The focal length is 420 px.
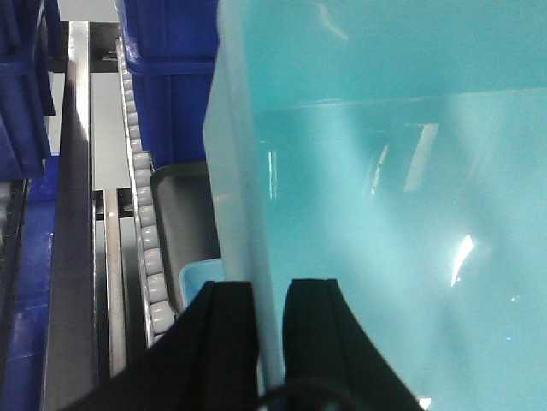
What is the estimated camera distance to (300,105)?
227mm

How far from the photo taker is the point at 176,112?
1.788ft

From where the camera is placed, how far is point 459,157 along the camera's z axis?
0.23m

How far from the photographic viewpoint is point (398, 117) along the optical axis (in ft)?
0.76

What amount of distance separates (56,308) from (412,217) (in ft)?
1.14

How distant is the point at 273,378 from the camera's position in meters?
0.09

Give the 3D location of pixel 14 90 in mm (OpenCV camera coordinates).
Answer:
(-281, -109, 483)

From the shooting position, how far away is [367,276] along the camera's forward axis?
0.684 feet

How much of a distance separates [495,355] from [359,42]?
0.17 meters

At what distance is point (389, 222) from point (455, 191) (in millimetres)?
43

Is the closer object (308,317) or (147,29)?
(308,317)

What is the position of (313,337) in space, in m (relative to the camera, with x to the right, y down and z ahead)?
(0.010, 0.031, 0.086)

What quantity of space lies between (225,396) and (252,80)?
160 millimetres

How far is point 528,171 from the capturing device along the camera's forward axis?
9.11 inches

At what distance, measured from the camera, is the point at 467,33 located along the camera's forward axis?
0.21 m

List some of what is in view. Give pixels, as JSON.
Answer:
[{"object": "light-blue bin", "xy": [385, 172]}]

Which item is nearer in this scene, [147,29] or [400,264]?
[400,264]

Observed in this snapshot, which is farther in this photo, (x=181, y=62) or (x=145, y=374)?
(x=181, y=62)
